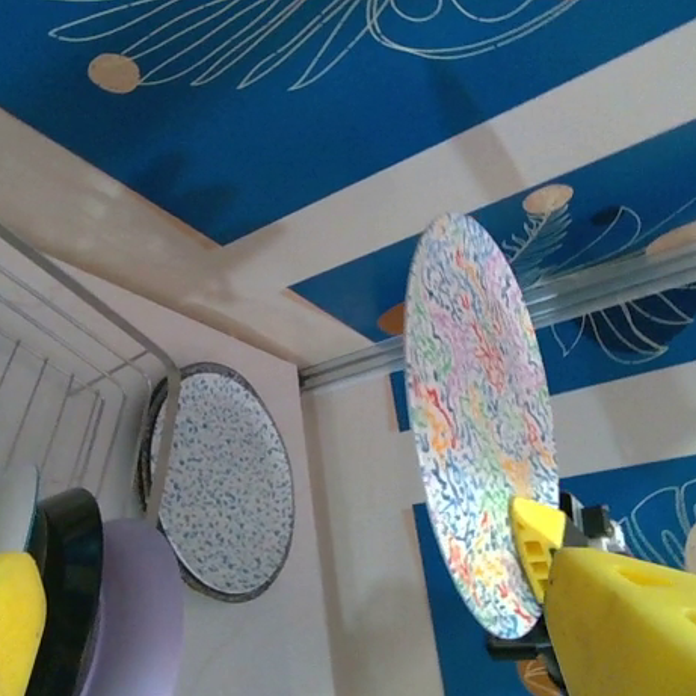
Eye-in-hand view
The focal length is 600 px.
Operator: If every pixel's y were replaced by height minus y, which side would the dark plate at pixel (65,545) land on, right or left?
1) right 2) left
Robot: 2
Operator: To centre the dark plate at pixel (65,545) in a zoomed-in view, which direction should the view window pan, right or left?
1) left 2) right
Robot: 1
